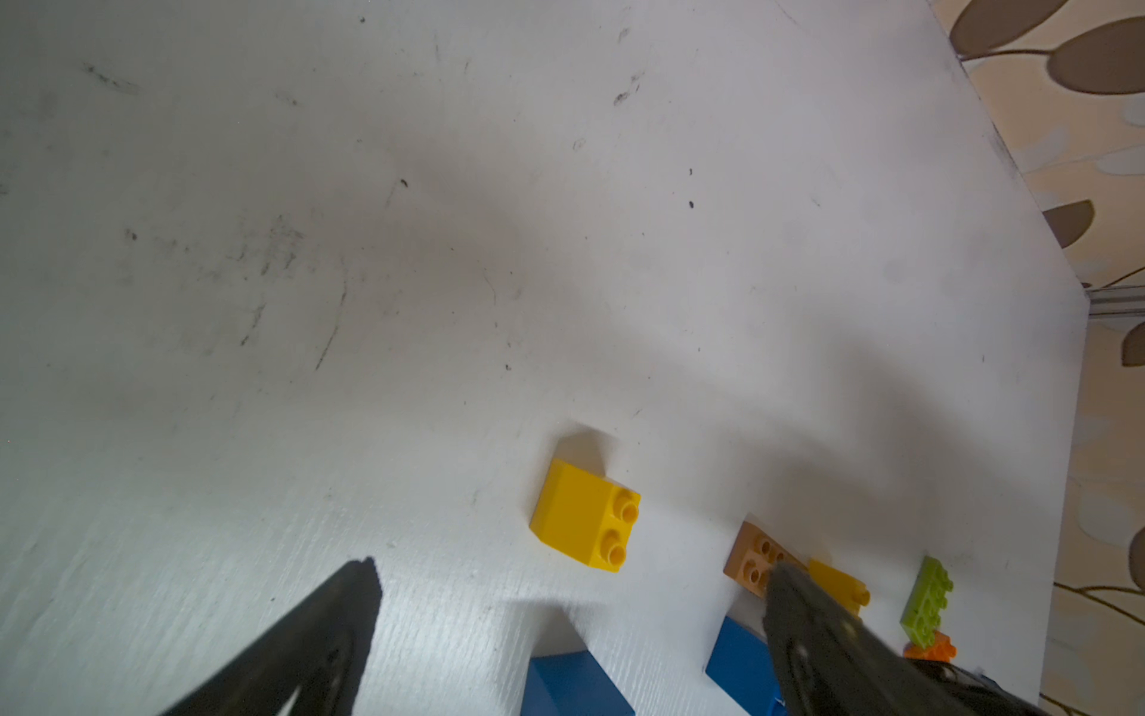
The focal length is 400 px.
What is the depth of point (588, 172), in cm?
18.8
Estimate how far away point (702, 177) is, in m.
0.22
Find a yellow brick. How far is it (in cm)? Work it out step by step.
Pixel: (575, 515)
Opposite edges: (539, 498), (630, 535)
Apparent size = √((630 − 539)² + (535 − 498)²) = 98 px
Actual size ≈ 4.1 cm
Distance = focal length × actual size / apparent size = 400 × 4.1 / 98 = 16.7 cm
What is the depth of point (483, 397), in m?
0.17
